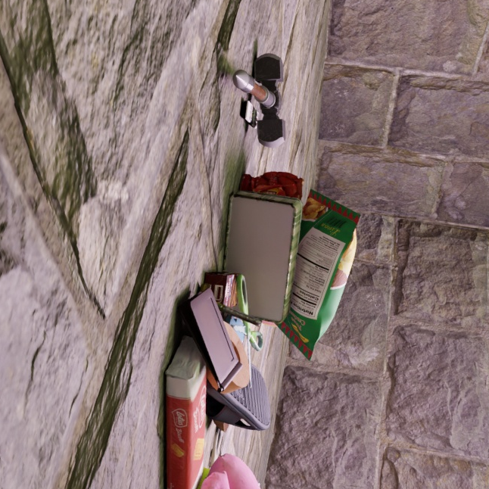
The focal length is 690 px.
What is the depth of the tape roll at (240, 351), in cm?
93.2
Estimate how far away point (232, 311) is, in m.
0.95
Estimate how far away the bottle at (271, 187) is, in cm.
119.2
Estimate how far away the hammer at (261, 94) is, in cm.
103.2
